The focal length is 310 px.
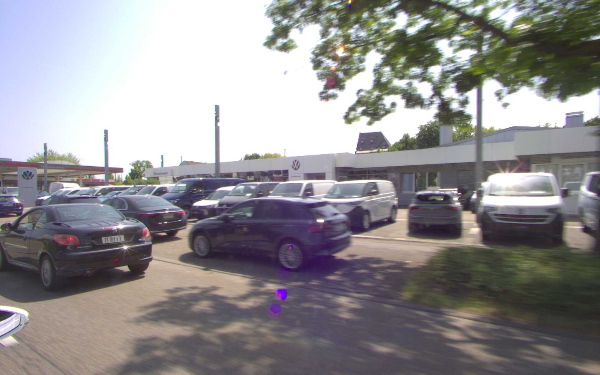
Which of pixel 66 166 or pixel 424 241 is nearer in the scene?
pixel 424 241

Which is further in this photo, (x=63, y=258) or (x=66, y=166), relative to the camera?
(x=66, y=166)

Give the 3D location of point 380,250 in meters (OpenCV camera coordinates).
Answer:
(2.11, 1.46, 8.11)

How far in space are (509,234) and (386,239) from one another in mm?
3343

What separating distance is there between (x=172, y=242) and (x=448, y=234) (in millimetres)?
9205

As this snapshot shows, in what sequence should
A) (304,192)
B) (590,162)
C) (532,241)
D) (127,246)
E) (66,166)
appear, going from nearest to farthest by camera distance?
(127,246) < (532,241) < (304,192) < (590,162) < (66,166)

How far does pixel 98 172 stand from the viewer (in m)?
61.9

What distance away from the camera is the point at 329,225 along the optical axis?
19.9ft

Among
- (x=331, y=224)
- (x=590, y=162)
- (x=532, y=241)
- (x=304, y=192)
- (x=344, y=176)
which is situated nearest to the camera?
(x=331, y=224)

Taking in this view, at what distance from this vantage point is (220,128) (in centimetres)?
2229

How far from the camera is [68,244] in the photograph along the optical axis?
454 centimetres

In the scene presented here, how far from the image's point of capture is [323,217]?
6.17 meters

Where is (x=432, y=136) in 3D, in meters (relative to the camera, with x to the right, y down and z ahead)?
(28.06, -11.60, 64.94)

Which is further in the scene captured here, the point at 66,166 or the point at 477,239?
the point at 66,166

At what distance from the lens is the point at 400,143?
69.9 meters

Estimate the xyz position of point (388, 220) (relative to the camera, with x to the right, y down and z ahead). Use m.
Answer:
(3.96, 1.19, 13.83)

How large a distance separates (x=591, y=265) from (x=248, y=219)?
5837mm

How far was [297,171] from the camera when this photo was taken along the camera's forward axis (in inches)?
1071

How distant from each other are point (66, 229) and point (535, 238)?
10.3 meters

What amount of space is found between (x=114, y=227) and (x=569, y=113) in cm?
2551

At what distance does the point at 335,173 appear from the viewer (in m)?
25.8

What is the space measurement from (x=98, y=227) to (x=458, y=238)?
9546 mm

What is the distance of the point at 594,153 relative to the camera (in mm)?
15081
